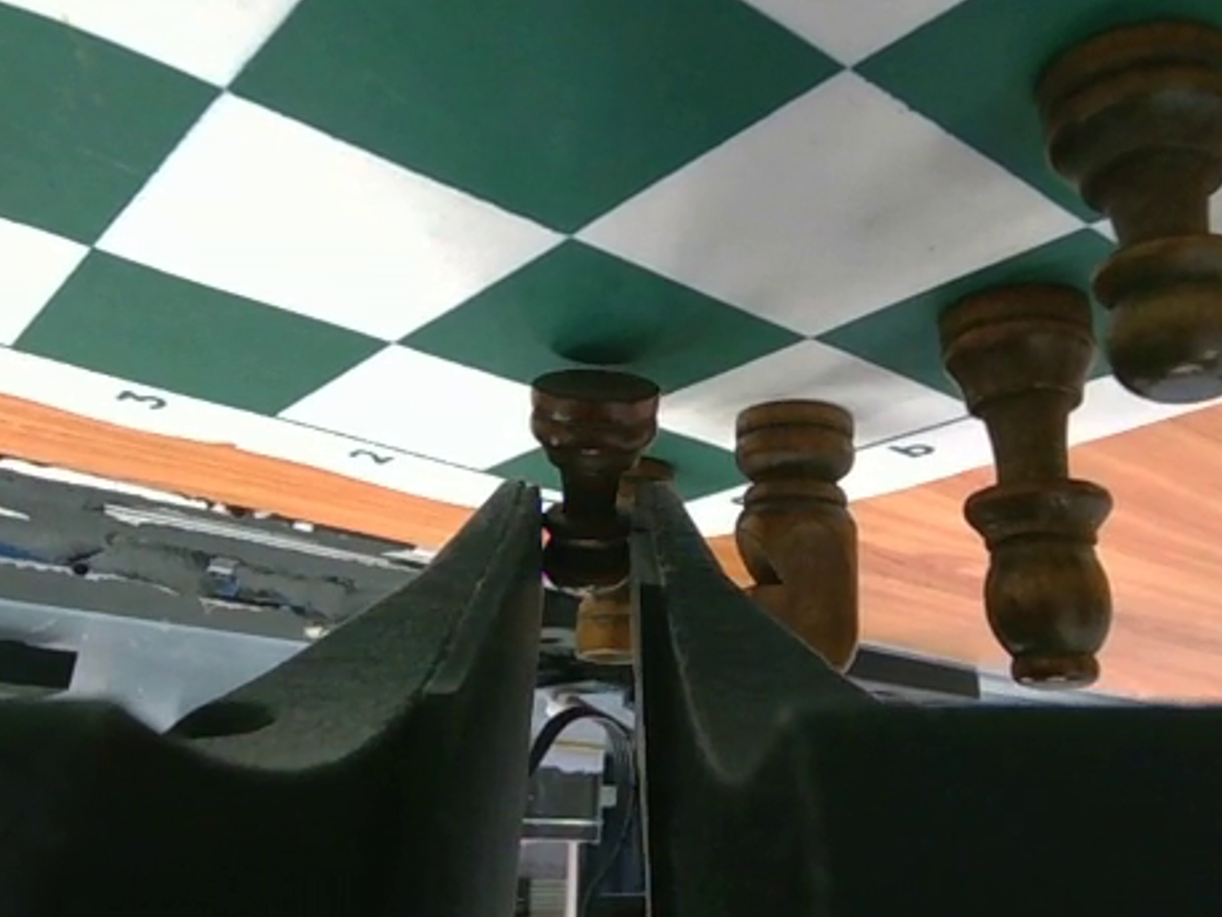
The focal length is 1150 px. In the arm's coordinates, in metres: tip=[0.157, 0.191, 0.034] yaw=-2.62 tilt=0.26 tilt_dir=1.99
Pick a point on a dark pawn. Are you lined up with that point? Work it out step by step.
Dark pawn: at (596, 429)
Where the gripper would land: (593, 385)
Error right in the image ≈ 0.002 m
Error up in the image ≈ 0.012 m (measured parallel to the ground, though from here the point appears below the landing spot)
Image right, in the arm's axes = (cos(yaw), sin(yaw)) = (cos(-2.62), sin(-2.62)) = (-0.867, -0.498)
Image up, in the arm's axes = (-sin(yaw), cos(yaw)) = (0.498, -0.867)
Move = error right × image right + error up × image up = 0.002 × (-0.867, -0.498) + 0.012 × (0.498, -0.867) = (0.004, -0.011) m
Goal = tip + move = (0.157, 0.191) + (0.004, -0.011) = (0.161, 0.180) m
Distance to move = √(0.004² + (-0.011)²) = 0.012 m
Lined up (within 0.02 m)? 0.012 < 0.02, so yes
